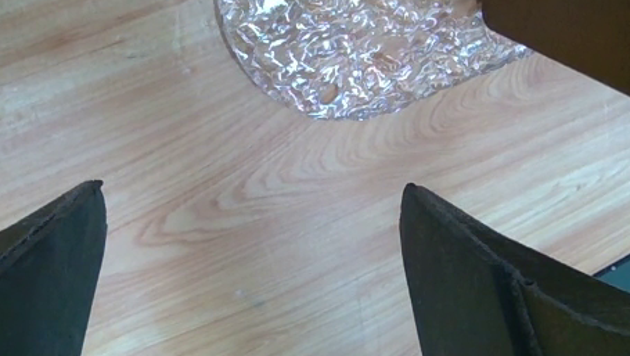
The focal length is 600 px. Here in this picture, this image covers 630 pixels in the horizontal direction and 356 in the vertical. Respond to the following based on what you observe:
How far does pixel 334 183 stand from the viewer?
252 millimetres

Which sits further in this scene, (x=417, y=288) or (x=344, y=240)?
(x=344, y=240)

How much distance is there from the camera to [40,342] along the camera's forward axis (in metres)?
0.103

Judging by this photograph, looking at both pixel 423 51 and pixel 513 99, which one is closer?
pixel 423 51

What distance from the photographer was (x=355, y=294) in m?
0.295

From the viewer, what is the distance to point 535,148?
301 mm

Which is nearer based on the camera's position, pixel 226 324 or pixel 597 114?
pixel 226 324

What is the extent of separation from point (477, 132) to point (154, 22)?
0.157 meters

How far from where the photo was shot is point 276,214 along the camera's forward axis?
0.245 m

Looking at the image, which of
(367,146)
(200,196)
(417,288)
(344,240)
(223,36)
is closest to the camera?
(417,288)

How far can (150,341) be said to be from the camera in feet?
0.818

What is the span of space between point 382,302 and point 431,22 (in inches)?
5.68

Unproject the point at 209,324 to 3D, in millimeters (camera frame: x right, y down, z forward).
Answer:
(-46, 63, 261)

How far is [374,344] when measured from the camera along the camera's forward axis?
323 millimetres

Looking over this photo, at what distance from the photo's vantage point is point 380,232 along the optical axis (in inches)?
11.01

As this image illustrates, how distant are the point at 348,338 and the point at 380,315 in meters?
0.020

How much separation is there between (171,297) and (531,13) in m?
0.173

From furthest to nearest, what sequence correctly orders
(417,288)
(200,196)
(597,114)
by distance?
(597,114) → (200,196) → (417,288)

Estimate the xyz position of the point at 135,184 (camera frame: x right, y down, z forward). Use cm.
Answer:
(-6.4, 0.2, 20.8)

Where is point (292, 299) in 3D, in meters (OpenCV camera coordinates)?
(-0.011, 0.055, 0.277)

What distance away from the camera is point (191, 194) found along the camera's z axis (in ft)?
0.725

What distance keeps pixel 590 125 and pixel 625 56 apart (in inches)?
5.38
